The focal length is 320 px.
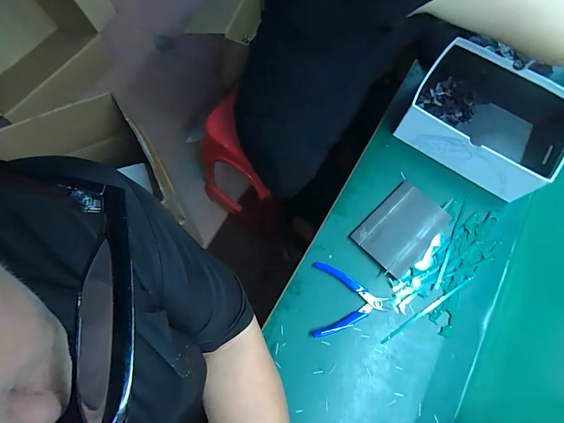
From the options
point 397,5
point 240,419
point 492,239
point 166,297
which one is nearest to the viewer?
point 166,297

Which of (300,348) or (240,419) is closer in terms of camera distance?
(240,419)

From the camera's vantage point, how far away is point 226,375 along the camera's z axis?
1.279 ft

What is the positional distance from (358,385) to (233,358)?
0.20m

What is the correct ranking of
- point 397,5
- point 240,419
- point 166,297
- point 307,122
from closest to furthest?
point 166,297, point 240,419, point 397,5, point 307,122

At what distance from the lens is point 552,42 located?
1.605ft

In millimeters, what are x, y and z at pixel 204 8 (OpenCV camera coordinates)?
(-294, -766, 1193)

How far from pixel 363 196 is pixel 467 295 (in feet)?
0.74

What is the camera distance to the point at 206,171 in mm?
1317

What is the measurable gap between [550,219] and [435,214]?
238 mm

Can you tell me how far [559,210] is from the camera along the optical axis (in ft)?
1.90

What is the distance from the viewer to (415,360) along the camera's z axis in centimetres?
47.2

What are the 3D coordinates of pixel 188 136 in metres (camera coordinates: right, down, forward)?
(-0.396, -0.320, 1.345)

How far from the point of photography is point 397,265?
502 mm

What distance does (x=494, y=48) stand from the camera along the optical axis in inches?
22.63

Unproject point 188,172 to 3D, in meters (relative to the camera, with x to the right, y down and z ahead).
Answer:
(-0.398, -0.165, 1.351)

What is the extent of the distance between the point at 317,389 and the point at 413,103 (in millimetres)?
464

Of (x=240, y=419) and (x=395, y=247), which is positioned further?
(x=395, y=247)

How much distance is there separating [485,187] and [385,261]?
0.23 metres

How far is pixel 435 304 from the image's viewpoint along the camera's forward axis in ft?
1.62

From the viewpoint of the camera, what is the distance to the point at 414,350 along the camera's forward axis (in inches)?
18.74

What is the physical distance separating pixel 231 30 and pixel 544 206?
3.603 ft

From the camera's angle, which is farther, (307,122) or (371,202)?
(307,122)
